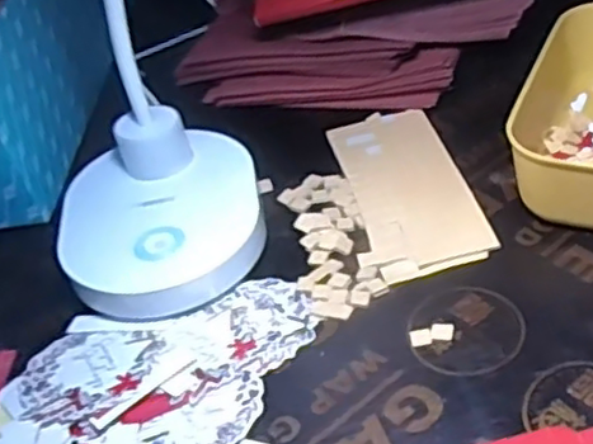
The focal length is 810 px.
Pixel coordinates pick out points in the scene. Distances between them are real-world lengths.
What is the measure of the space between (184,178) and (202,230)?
4.9 centimetres

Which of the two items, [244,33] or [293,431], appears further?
[244,33]

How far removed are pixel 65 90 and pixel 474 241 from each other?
0.331 m

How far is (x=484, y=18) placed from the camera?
0.602m

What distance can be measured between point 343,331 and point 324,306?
0.89 inches

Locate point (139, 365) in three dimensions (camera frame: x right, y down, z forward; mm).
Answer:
(-82, 78, 447)

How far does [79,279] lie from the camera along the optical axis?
484mm

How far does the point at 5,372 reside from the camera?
473 millimetres

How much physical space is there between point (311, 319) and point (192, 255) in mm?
82

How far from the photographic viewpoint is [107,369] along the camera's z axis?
0.449 m

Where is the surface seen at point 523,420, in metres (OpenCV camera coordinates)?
(0.110, 0.096, 0.374)

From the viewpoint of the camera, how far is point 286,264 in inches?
19.35

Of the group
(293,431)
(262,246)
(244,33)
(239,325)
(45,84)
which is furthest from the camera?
(244,33)

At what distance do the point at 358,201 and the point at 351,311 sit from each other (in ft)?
0.298

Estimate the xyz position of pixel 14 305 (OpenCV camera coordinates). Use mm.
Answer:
(-229, 70, 714)

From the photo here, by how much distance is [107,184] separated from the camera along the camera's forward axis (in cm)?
53.8

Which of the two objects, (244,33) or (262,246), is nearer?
(262,246)

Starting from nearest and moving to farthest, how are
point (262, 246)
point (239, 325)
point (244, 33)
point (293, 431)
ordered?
point (293, 431)
point (239, 325)
point (262, 246)
point (244, 33)

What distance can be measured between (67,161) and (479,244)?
309 mm

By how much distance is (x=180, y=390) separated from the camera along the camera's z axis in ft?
1.407

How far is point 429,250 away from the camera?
474mm

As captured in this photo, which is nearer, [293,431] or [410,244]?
[293,431]

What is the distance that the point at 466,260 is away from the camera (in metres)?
0.465
